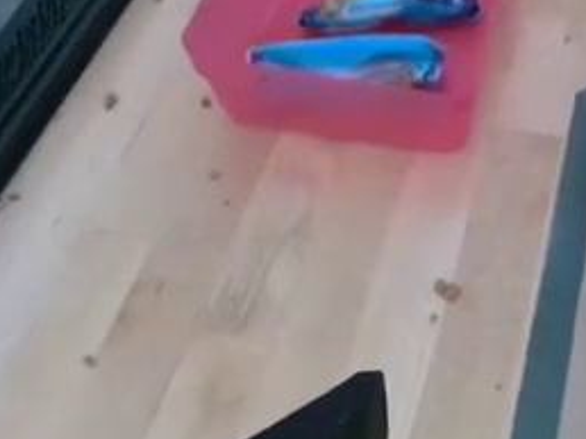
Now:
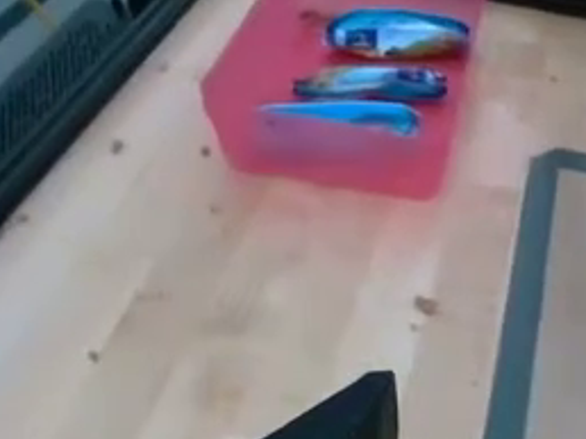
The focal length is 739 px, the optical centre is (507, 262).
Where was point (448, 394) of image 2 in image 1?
[470, 402]
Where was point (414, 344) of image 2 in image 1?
[433, 339]
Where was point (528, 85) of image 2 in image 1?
out of view
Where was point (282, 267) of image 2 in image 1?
[289, 245]
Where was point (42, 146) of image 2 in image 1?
[28, 108]
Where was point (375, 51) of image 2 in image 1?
out of view
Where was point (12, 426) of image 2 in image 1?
out of view
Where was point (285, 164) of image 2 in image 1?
[290, 118]
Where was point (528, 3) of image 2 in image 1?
out of view
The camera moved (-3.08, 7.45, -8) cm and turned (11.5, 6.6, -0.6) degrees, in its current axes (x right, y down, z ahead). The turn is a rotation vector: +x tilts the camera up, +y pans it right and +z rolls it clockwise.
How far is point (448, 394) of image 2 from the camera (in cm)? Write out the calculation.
In image 1: (470, 402)
Lens distortion: small
With the camera's turn undone = (470, 402) rotated by (-11.5, -6.6, 0.6) degrees = (376, 566)
Shift in y = 566 - 394 = 172 px
Pixels from centre = 566 - 262 = 304 px
Depth = (focal length * move down - pixels from centre * move ahead) / shift = (739 * 7.45 - 304 * (-8)) / 172 = (5505.55 - (-2432)) / 172 = 7937.55 / 172 = 46.1 cm
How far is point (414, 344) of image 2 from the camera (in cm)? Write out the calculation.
In image 1: (433, 339)
Lens distortion: small
With the camera's turn undone = (433, 339) rotated by (-11.5, -6.6, 0.6) degrees = (339, 496)
Shift in y = 496 - 344 = 152 px
Pixels from centre = 496 - 262 = 234 px
Depth = (focal length * move down - pixels from centre * move ahead) / shift = (739 * 7.45 - 234 * (-8)) / 152 = (5505.55 - (-1872)) / 152 = 7377.55 / 152 = 48.5 cm
